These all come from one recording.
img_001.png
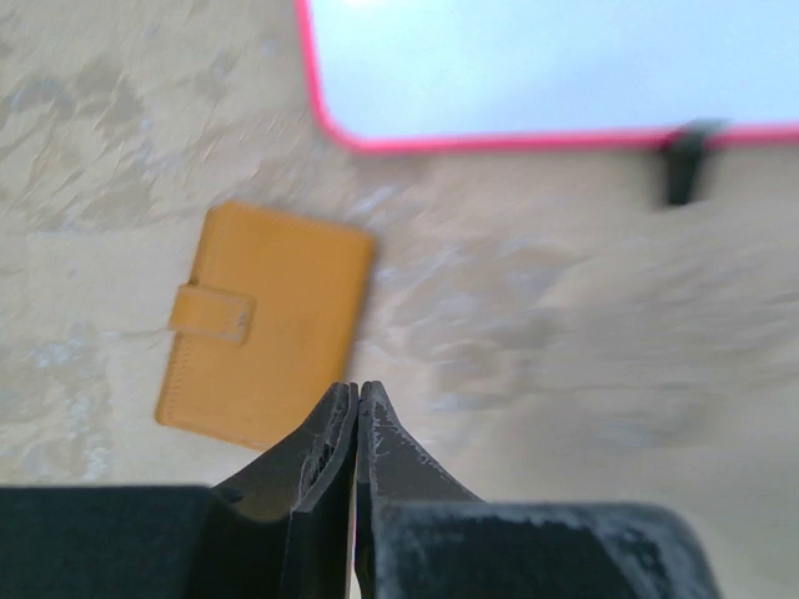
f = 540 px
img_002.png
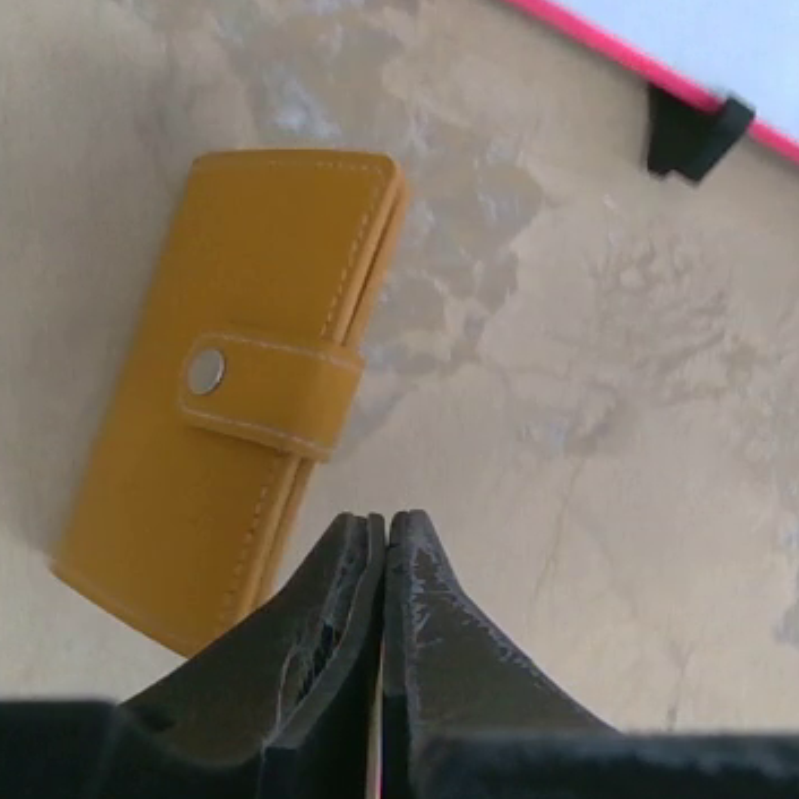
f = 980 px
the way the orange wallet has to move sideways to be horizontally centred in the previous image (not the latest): right.
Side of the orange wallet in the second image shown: left.
